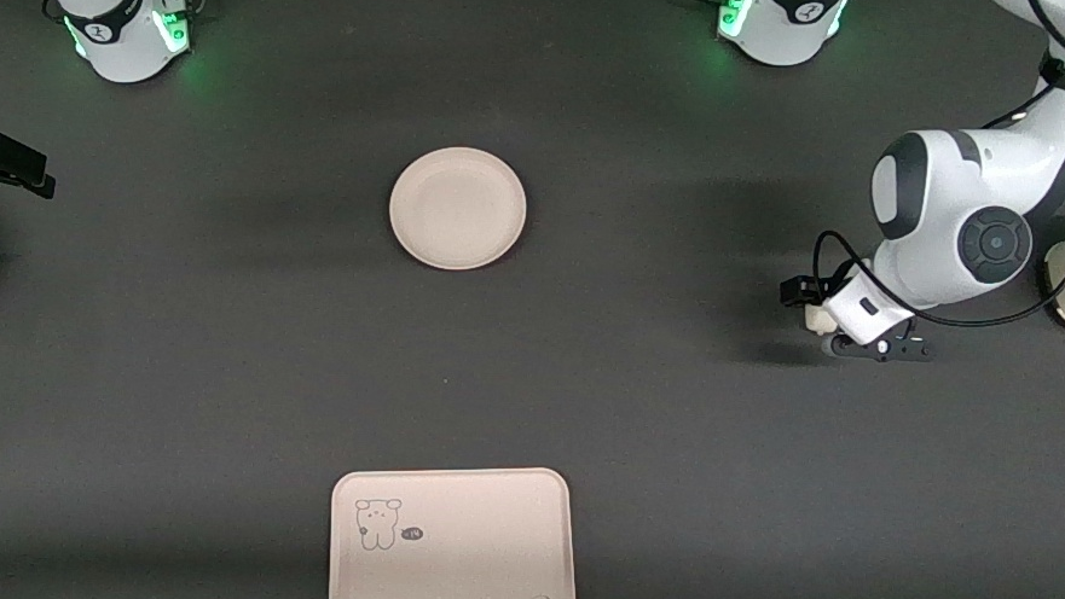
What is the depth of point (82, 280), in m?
1.153
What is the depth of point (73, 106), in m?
1.258
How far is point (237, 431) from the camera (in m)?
1.065
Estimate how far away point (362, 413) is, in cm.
106.7
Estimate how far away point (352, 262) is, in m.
1.145
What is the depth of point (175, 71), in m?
1.272
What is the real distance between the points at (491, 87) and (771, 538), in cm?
75.0
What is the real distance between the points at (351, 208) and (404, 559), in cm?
50.6
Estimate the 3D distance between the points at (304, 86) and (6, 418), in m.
0.653
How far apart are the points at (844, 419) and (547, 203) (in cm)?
49.4
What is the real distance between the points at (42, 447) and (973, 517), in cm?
120.7
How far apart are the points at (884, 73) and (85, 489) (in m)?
1.314
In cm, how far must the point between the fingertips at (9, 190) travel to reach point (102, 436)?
42.1
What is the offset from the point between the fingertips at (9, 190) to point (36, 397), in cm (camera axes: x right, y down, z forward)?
-13.7, 24.1, 32.4
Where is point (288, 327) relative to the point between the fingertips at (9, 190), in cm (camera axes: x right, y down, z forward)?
20.8, 14.5, 34.4
